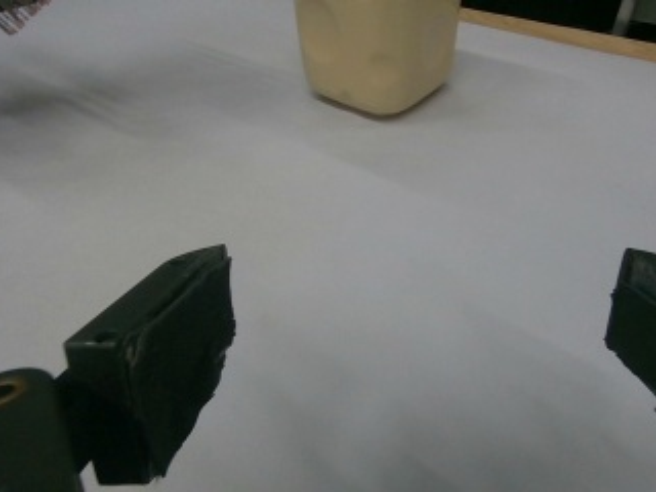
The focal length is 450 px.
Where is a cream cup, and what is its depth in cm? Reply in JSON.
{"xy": [376, 52], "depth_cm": 25.0}
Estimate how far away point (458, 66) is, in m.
0.34
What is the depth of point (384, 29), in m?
0.24
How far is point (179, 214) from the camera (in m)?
0.23
